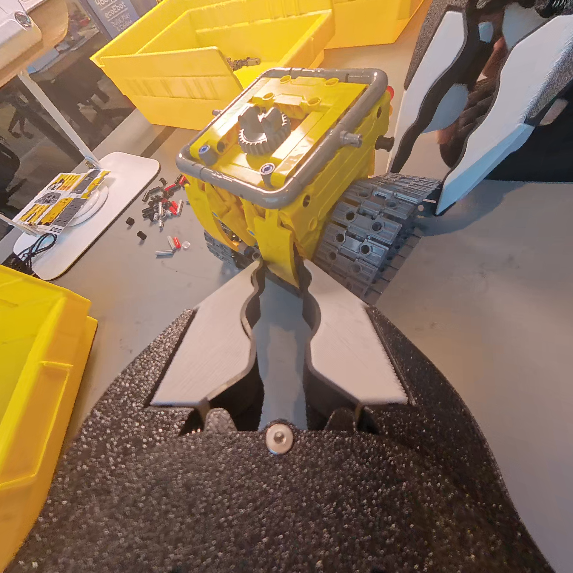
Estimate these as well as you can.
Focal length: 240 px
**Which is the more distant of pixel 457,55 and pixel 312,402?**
pixel 457,55

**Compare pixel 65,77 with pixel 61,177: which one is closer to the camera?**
pixel 61,177

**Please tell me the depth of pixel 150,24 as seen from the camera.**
about 39.7 cm

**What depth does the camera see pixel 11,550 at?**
about 15.2 cm

